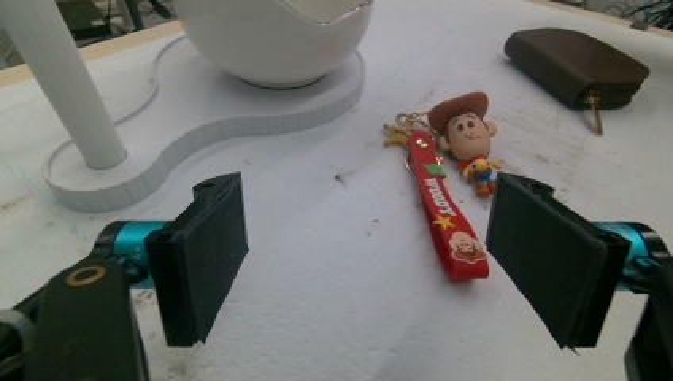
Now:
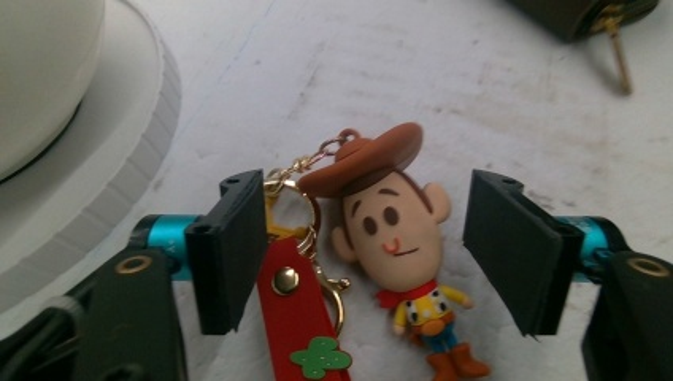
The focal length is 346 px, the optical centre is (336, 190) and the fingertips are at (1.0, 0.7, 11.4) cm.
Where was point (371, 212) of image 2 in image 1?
[462, 122]
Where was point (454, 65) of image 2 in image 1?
[506, 103]
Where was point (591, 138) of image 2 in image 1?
[575, 144]
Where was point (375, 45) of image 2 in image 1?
[465, 87]
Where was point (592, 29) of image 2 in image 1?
[584, 102]
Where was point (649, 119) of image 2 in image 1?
[609, 145]
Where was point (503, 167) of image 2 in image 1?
[525, 144]
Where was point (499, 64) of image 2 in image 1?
[530, 108]
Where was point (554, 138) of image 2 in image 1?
[554, 140]
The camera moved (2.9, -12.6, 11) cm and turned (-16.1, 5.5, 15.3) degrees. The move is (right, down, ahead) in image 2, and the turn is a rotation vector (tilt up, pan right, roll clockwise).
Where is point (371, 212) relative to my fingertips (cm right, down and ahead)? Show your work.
In image 1: (462, 122)
Lens distortion: small
Corrected for the turn = (462, 122) rotated by (16.1, -5.5, -15.3) degrees = (400, -14)
Disparity in y = -14 − 212 = -226 px
Pixels from centre = -14 − 190 = -204 px
Depth = (focal length × move down − pixels from centre × move ahead) / disparity = (346 × (-12.6) − (-204) × 11) / (-226) = (-4359.6 − (-2244)) / (-226) = -2115.6 / (-226) = 9.4 cm
Right of the camera = (x − centre x) × depth / focal length = (371 − 336) × 9.4 / 346 = 1.0 cm
Down from the camera = (y − centre y) × depth / focal length = (212 − 190) × 9.4 / 346 = 0.6 cm
From the fingertips = (right, down, depth) − fingertips = (1.0, 0.6, 9.4) − (1.0, 0.7, 11.4) = (0.0, -0.1, -2.0) cm
Between the fingers? yes
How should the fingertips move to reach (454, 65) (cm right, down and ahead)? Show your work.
In image 1: (506, 103)
Lens distortion: small
Corrected for the turn = (506, 103) rotated by (16.1, -5.5, -15.3) degrees = (442, -48)
Disparity in y = -48 − 65 = -113 px
Pixels from centre = -48 − 190 = -238 px
Depth = (focal length × move down − pixels from centre × move ahead) / disparity = (346 × (-12.6) − (-238) × 11) / (-113) = (-4359.6 − (-2618)) / (-113) = -1741.6 / (-113) = 15.4 cm
Right of the camera = (x − centre x) × depth / focal length = (454 − 336) × 15.4 / 346 = 5.3 cm
Down from the camera = (y − centre y) × depth / focal length = (65 − 190) × 15.4 / 346 = -5.6 cm
From the fingertips = (right, down, depth) − fingertips = (5.3, -5.6, 15.4) − (1.0, 0.7, 11.4) = (4.3, -6.3, 4.0) cm
Between the fingers? no
